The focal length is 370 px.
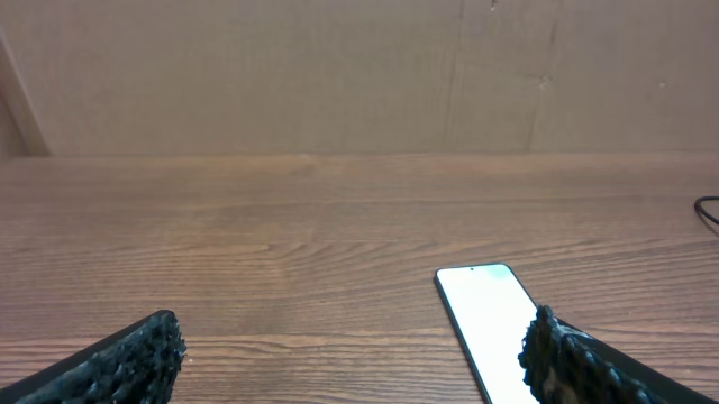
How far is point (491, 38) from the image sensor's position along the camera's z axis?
1.770 ft

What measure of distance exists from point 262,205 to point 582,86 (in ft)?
1.726

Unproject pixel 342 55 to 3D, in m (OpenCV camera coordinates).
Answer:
(-0.027, -0.220, 0.543)

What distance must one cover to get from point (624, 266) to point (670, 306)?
0.054 metres

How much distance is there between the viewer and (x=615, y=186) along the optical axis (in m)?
0.512

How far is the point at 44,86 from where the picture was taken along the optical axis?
0.552 m

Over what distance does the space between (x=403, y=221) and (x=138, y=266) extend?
0.289 metres

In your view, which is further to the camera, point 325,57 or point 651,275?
point 325,57

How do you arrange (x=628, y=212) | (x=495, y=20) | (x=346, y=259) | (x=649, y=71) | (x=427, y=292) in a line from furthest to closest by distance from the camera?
(x=649, y=71) > (x=495, y=20) > (x=628, y=212) > (x=346, y=259) > (x=427, y=292)

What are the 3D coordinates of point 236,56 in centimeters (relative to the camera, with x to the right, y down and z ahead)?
(-18.4, -21.7, 53.9)

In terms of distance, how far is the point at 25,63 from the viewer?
21.03 inches

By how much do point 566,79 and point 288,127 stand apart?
44.8cm

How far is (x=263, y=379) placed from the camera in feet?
0.862

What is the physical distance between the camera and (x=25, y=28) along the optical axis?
0.512 meters

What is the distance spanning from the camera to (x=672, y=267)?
0.366 meters

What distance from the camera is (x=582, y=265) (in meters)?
0.369

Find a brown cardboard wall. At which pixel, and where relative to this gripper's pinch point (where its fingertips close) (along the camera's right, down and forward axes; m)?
[338,72], offset (-0.032, -0.232, 0.459)
